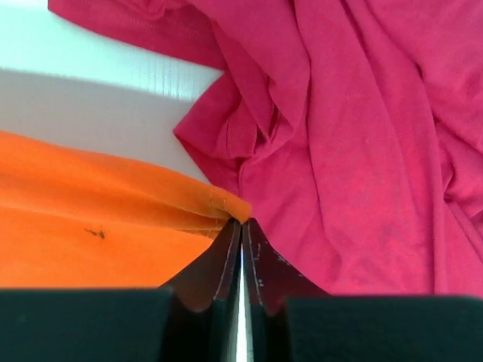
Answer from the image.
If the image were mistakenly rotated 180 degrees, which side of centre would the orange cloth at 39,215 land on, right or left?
right

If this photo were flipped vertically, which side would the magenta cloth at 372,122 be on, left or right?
right

